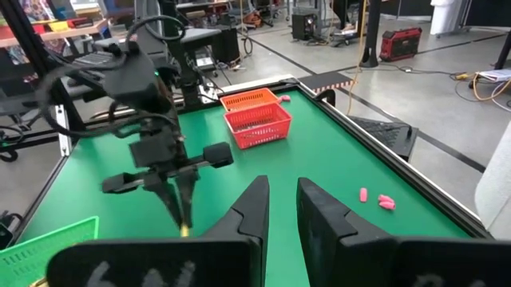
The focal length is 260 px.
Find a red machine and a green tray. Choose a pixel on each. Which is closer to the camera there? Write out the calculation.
Red machine: at (400, 45), depth ≈ 339.9 cm
Green tray: at (25, 258), depth ≈ 39.4 cm
Compare the depths: 39.4 < 339.9
Closer: green tray
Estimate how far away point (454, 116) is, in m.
2.181
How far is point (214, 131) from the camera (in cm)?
71.6
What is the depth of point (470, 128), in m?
2.019
